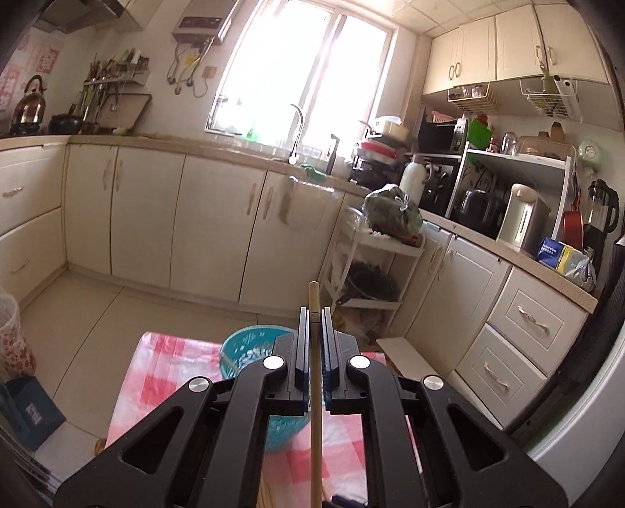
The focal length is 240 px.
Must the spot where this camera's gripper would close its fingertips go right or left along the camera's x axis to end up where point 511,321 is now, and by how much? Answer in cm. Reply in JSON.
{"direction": "right", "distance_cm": 64.7}

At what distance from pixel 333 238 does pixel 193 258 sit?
672 millimetres

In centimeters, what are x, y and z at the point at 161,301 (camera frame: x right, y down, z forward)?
(-76.7, 24.6, 105.0)

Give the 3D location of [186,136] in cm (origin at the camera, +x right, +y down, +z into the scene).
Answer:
(-79.1, -75.2, 125.7)

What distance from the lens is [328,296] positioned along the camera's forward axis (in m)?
1.09

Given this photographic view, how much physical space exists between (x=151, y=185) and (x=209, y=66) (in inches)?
37.24

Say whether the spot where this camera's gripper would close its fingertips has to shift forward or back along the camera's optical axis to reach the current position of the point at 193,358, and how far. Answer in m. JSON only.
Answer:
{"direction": "forward", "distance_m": 0.236}

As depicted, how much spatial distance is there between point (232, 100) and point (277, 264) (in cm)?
114.0

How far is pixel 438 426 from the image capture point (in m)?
0.05

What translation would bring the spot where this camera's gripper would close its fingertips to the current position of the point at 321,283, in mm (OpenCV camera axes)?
(52, 108, 1043)

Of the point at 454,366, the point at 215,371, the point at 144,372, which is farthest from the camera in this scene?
the point at 454,366

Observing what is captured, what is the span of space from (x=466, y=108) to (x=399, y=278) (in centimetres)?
121.8

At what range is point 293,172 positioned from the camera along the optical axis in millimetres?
996

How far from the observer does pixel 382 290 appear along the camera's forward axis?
1.11 m

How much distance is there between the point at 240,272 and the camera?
1118mm

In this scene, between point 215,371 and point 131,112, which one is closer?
point 215,371

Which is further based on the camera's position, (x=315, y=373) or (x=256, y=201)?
(x=256, y=201)

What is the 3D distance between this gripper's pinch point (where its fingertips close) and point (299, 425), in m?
0.17

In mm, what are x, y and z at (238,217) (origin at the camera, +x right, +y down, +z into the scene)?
(-317, -159, 1017)

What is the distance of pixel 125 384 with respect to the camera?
0.804ft

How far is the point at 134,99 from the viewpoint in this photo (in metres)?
1.00

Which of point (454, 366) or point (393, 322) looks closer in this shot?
point (454, 366)

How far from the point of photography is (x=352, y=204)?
1116mm

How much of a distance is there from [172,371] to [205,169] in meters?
0.83

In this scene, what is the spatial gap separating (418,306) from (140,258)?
1345mm

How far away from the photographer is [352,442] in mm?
296

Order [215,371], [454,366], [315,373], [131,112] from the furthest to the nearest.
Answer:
1. [131,112]
2. [454,366]
3. [215,371]
4. [315,373]
